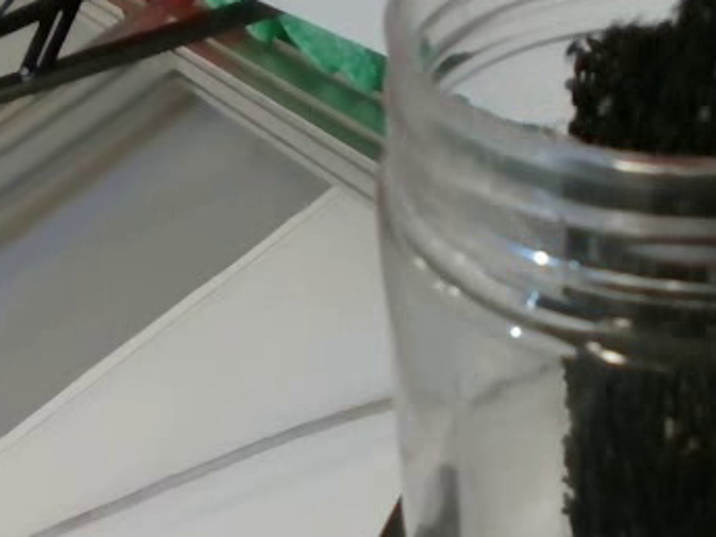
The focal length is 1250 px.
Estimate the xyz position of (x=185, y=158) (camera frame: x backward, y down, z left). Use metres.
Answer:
(-1.049, -0.092, 0.143)

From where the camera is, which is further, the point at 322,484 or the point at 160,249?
the point at 160,249

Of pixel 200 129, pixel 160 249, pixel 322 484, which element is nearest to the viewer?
pixel 322 484

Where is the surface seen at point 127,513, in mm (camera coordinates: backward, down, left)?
(-766, 150, 141)

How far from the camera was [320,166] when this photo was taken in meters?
0.91

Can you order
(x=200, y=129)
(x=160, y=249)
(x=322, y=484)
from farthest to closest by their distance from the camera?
1. (x=200, y=129)
2. (x=160, y=249)
3. (x=322, y=484)

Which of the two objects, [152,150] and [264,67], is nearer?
[264,67]

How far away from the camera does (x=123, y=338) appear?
897 mm

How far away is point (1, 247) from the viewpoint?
41.13 inches

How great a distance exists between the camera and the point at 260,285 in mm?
882

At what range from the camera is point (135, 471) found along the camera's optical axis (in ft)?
2.60

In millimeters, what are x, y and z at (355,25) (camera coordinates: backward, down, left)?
(-633, -122, 1)

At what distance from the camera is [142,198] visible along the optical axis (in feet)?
3.37

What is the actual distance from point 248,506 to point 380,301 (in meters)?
0.17

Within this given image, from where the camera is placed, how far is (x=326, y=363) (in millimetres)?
797

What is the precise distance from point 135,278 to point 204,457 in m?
0.21

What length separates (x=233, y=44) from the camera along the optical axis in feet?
3.34

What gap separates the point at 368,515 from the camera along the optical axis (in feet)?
2.28

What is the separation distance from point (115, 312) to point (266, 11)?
26.7 centimetres

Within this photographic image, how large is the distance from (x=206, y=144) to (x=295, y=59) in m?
0.14

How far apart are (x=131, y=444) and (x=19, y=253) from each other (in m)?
0.28

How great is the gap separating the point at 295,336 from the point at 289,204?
0.484 ft
